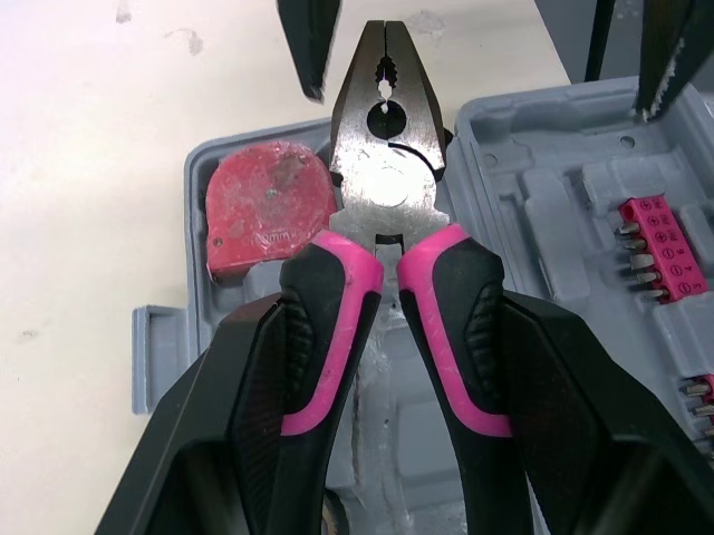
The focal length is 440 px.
Work out how far the spot at pixel (174, 226) is from the camera's viewpoint. [centimetres] Format: JSON
Answer: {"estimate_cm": 21.8}
Which sits further from the lens, the spot at pixel (577, 341) or the spot at pixel (420, 154)? Format: JSON
Answer: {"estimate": "spot at pixel (420, 154)"}
How far back from the lens is the spot at pixel (77, 493), in centimetres? Format: JSON
Answer: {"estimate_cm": 18.1}
